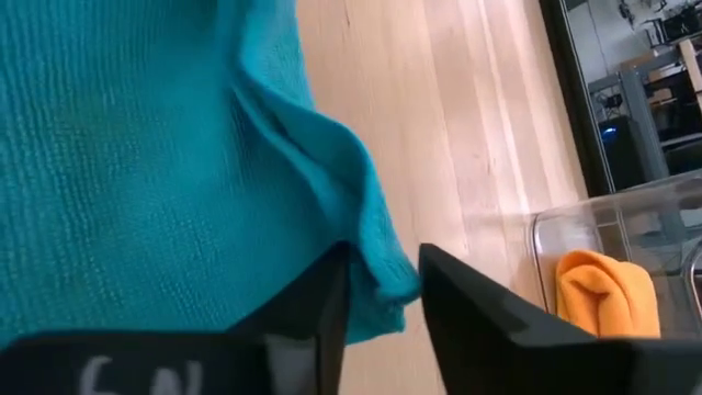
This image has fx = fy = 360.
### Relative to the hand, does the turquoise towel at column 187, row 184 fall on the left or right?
left

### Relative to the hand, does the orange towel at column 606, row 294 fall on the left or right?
right

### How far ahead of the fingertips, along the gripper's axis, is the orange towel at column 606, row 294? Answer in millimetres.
118 mm

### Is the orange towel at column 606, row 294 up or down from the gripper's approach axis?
down

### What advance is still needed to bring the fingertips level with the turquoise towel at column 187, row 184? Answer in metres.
0.008 m

